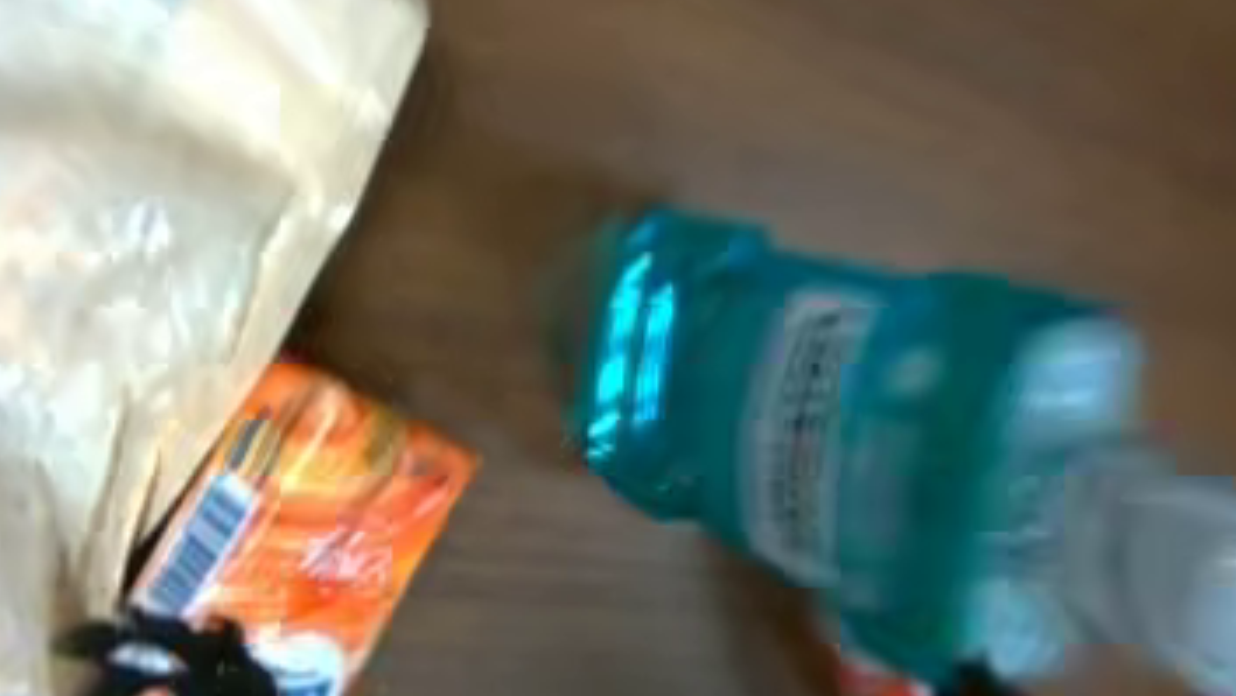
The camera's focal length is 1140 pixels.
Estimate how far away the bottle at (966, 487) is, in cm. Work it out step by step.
Actual size ≈ 6.8 cm
Opposite edges: (927, 679), (1009, 282)
Size in pixels = √((1009 - 927)² + (679 - 282)²) = 405 px
Distance = focal length × actual size / size in pixels = 1140 × 6.8 / 405 = 19.1 cm
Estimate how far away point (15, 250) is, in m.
0.198
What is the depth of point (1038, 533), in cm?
17.2
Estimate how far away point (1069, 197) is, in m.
0.358
